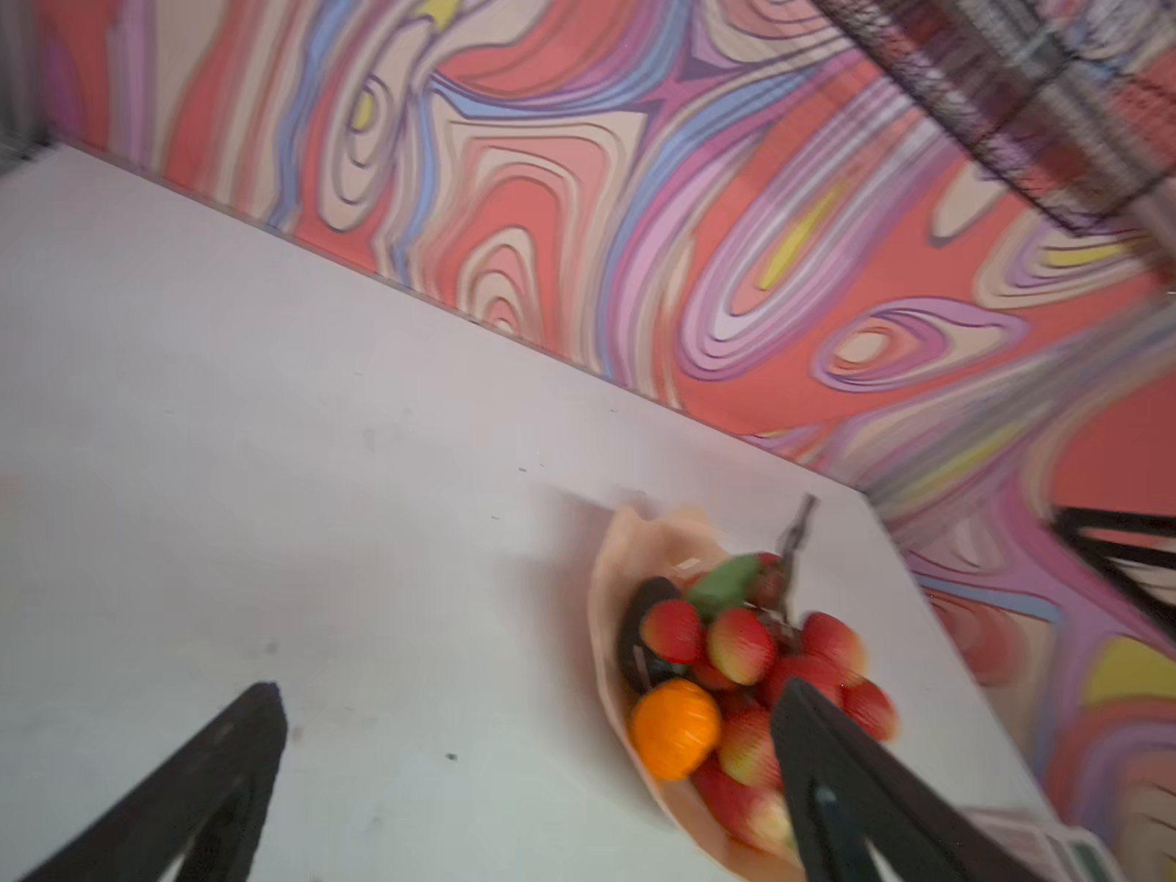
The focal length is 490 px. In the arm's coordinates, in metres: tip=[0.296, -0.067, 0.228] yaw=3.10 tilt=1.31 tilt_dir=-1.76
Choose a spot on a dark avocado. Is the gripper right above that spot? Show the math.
Dark avocado: pixel (634, 634)
Spot straight below the gripper: (281, 877)
Offset right in the image ≈ 0.191 m
Offset up in the image ≈ 0.128 m
Image right, in the arm's axes = (cos(yaw), sin(yaw)) = (cos(3.10), sin(3.10)) = (-0.999, 0.042)
Image up, in the arm's axes = (-sin(yaw), cos(yaw)) = (-0.042, -0.999)
Move = offset right × image right + offset up × image up = 0.191 × (-0.999, 0.042) + 0.128 × (-0.042, -0.999) = (-0.196, -0.120) m
Target = tip + move = (0.296, -0.067) + (-0.196, -0.120) = (0.100, -0.187) m
Distance to move = √((-0.196)² + (-0.120)²) = 0.230 m
Lined up (within 0.02 m)? 0.230 ≥ 0.02, so no
